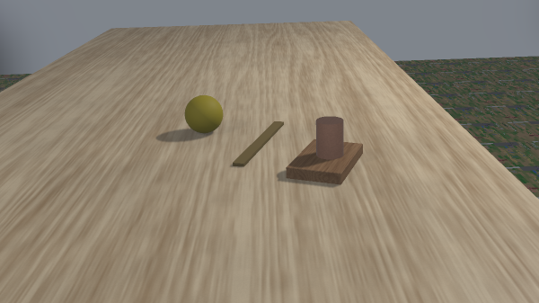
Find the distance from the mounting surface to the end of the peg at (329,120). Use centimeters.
3
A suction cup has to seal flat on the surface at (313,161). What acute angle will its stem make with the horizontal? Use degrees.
89
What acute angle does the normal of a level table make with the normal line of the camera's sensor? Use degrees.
70
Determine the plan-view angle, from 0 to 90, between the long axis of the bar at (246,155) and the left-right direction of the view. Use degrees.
72
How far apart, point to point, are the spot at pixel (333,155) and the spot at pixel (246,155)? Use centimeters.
9
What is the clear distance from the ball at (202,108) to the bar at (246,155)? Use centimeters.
5
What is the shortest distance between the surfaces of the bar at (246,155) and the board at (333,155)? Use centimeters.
5
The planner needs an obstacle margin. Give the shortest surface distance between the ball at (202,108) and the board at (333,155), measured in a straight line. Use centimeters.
11
